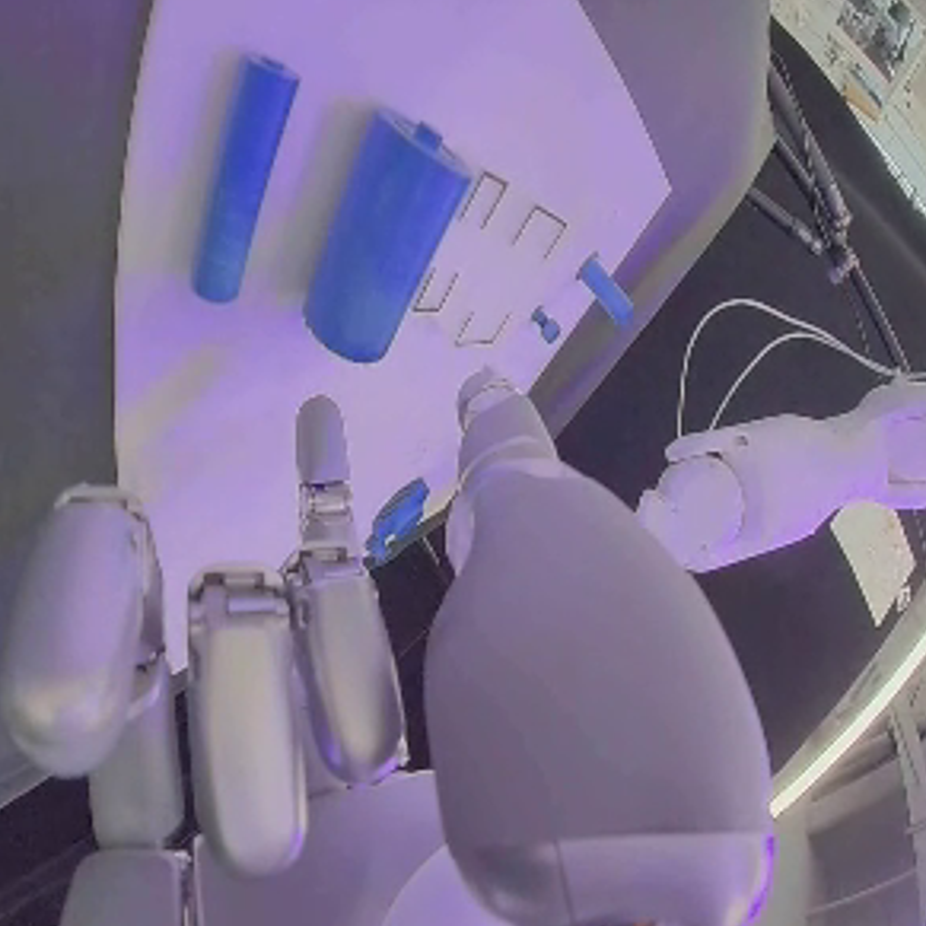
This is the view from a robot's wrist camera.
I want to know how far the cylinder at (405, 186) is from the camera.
Roughly 0.100 m.
